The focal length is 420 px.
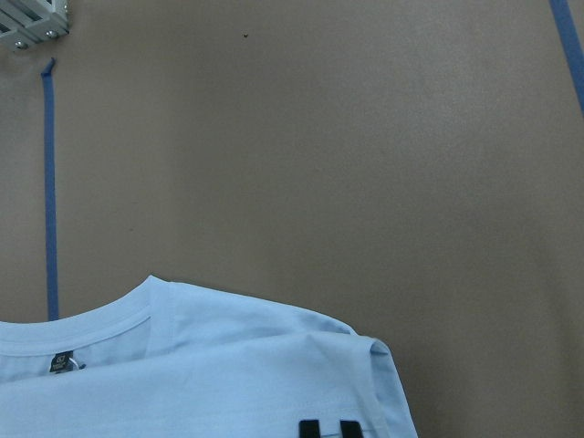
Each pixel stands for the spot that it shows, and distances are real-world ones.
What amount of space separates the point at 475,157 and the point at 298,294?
14.7 centimetres

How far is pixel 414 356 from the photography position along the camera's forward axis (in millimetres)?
261

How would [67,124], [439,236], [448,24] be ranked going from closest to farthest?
[439,236]
[448,24]
[67,124]

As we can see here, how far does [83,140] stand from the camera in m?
0.353

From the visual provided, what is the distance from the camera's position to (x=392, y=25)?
0.305 metres

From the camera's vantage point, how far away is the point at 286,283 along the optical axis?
289mm

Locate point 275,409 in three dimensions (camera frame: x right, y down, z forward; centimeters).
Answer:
(-1.2, 12.3, 27.0)

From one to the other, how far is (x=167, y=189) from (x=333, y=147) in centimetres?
13.2

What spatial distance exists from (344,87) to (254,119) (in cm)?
7.1

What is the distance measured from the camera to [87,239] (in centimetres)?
33.5

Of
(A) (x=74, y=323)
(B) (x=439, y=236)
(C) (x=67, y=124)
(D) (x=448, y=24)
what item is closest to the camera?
(B) (x=439, y=236)

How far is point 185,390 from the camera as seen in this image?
0.289 metres

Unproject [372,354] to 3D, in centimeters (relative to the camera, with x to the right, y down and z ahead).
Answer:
(4.9, 8.4, 26.0)

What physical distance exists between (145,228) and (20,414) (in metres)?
0.169

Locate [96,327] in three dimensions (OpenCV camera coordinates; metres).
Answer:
(-0.148, 0.082, 0.317)

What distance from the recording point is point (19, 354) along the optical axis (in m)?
0.329

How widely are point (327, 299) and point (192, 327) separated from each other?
3.82 inches

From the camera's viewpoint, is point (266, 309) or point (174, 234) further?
point (174, 234)

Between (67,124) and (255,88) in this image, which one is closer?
(255,88)

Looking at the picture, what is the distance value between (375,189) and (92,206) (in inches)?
8.82

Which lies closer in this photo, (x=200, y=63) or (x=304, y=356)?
(x=304, y=356)

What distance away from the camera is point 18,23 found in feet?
1.159

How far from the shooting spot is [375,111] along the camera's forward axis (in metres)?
0.296
